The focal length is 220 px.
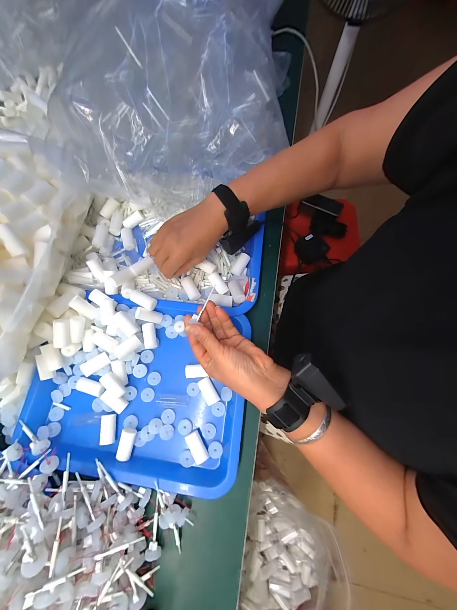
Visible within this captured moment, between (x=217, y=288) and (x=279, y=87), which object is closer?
(x=217, y=288)

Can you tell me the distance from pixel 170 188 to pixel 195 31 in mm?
216

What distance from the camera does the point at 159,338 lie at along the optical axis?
14.91 inches

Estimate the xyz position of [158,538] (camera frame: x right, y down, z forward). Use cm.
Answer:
(-9.8, 32.2, 29.2)

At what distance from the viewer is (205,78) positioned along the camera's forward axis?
0.385 m

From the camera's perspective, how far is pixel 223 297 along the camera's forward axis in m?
0.378

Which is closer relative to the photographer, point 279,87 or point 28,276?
point 28,276

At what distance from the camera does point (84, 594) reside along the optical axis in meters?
0.227

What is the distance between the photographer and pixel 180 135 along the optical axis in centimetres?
38.0

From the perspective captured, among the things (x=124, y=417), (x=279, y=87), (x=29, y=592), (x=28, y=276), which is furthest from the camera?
(x=279, y=87)

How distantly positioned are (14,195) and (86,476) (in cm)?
39.4

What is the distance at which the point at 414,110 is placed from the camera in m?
0.236

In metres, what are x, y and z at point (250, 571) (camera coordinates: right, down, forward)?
(0.052, 0.658, 0.530)

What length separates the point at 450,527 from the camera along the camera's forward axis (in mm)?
181

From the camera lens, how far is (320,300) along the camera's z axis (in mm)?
364

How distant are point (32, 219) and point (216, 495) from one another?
448 mm

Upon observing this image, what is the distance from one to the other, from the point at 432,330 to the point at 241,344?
19.9cm

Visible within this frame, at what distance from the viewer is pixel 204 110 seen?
0.379 meters

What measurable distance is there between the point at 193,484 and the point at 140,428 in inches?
4.38

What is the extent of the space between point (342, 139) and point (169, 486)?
0.518 meters

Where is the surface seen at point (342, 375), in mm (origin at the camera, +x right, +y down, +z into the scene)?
(135, 86, 271)

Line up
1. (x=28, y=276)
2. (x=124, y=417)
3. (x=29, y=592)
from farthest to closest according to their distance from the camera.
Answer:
1. (x=124, y=417)
2. (x=28, y=276)
3. (x=29, y=592)

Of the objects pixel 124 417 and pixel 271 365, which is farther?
pixel 124 417
